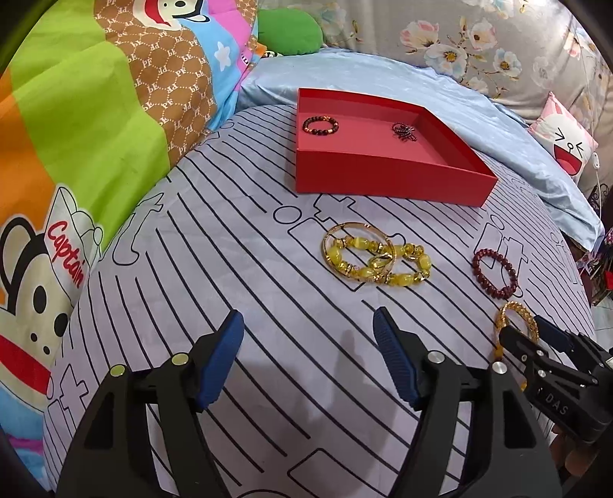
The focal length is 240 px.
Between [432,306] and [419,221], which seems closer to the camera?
[432,306]

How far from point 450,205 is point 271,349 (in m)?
0.246

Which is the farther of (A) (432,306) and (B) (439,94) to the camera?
(B) (439,94)

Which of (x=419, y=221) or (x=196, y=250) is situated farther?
(x=419, y=221)

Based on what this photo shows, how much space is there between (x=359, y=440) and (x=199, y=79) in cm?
43.9

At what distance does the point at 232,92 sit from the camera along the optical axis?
1.243 feet

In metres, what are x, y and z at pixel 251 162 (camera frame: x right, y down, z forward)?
(-0.066, -0.103, 0.262)

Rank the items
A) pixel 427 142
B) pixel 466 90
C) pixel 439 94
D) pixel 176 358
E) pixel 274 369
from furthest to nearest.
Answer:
pixel 466 90, pixel 439 94, pixel 427 142, pixel 274 369, pixel 176 358

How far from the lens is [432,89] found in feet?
1.876

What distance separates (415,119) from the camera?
37.0cm

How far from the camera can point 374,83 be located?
0.462 meters

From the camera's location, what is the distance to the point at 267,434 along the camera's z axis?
0.106 metres

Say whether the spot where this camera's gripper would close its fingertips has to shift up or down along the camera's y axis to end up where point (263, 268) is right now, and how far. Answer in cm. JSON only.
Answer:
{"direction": "up", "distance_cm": 2.0}

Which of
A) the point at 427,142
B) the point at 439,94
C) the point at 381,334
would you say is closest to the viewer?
the point at 381,334

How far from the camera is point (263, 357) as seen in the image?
0.137 m

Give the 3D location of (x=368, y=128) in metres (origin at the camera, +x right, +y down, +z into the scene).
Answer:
(0.104, -0.202, 0.348)

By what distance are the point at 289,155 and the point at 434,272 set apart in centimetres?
21.2

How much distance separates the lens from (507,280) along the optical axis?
0.585ft

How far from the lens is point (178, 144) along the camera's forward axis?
10.32 inches

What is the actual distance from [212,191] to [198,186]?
2.2 centimetres

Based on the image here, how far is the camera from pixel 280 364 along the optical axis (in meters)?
0.135

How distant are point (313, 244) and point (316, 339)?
0.079 meters

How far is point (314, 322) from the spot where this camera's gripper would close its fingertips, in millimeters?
28

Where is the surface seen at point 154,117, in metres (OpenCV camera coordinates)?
(-0.190, -0.164, 0.216)

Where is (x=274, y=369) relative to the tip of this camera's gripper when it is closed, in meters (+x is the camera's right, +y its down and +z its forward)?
(-0.020, 0.040, 0.002)

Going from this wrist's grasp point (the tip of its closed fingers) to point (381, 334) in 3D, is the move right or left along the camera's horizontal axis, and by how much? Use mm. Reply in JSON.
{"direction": "right", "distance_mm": 38}

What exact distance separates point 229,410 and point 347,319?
0.327 ft
